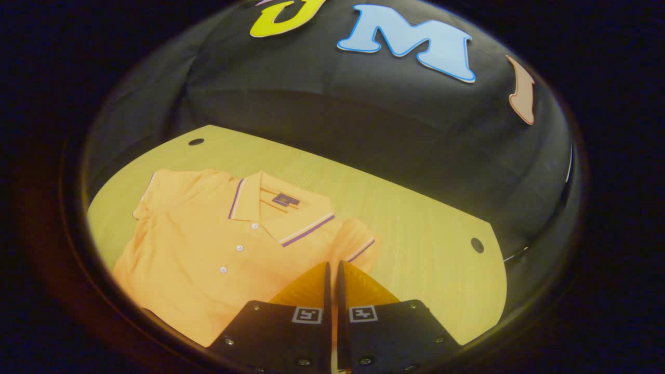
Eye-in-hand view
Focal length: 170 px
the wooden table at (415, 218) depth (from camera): 30 centimetres
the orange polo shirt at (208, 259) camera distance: 14 centimetres
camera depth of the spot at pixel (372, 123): 36 centimetres
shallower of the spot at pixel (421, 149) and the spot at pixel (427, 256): the spot at pixel (427, 256)
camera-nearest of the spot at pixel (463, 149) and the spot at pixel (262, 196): the spot at pixel (262, 196)
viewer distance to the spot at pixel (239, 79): 36 centimetres
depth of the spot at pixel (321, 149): 44 centimetres
